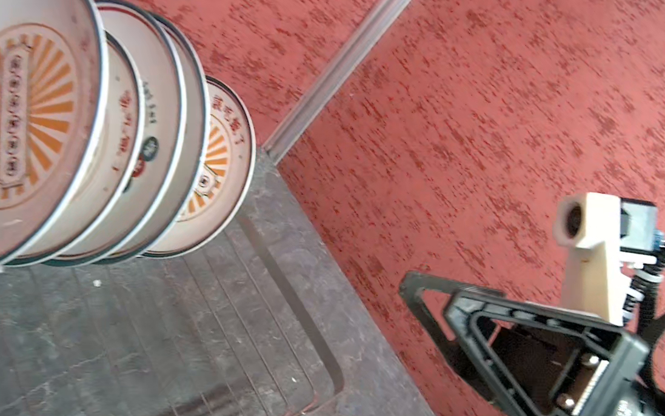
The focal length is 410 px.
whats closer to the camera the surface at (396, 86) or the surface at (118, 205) The surface at (118, 205)
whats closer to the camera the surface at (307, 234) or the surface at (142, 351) The surface at (142, 351)
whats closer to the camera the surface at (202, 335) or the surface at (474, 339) The surface at (474, 339)
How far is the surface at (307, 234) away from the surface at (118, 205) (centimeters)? 47.9 cm
